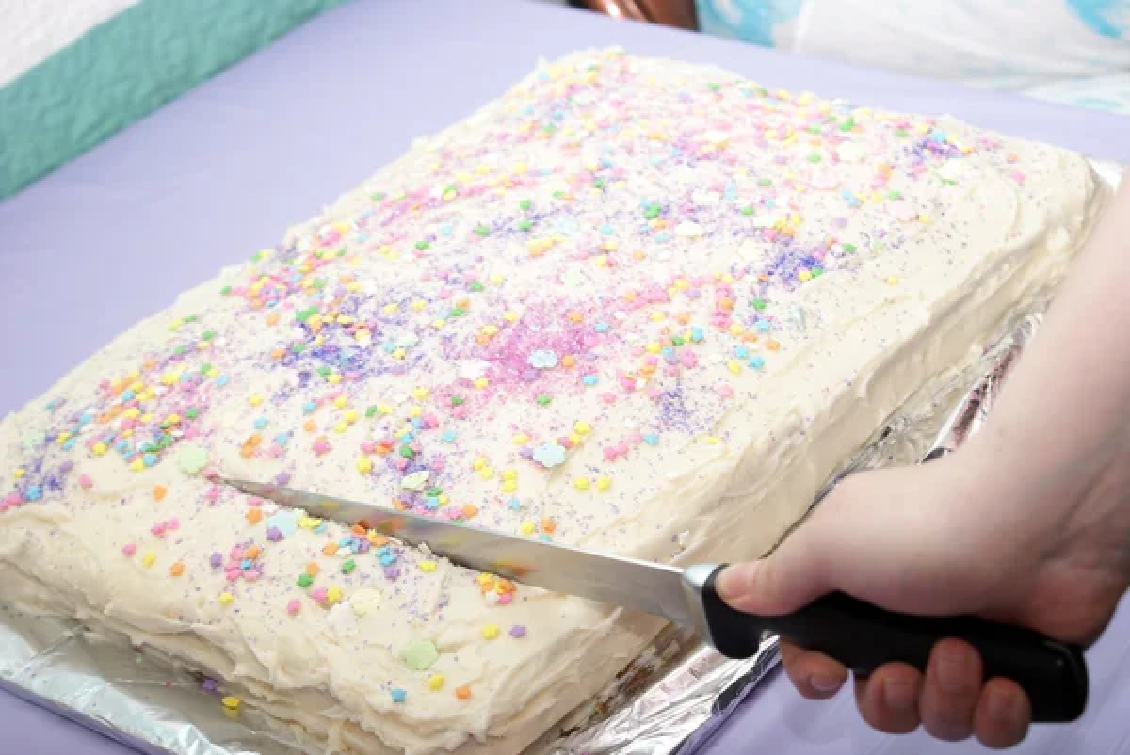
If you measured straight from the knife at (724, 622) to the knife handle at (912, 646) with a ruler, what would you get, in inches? About 2.5 inches
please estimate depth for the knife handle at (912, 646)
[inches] About 21.5 inches
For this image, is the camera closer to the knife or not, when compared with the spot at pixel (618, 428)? Yes
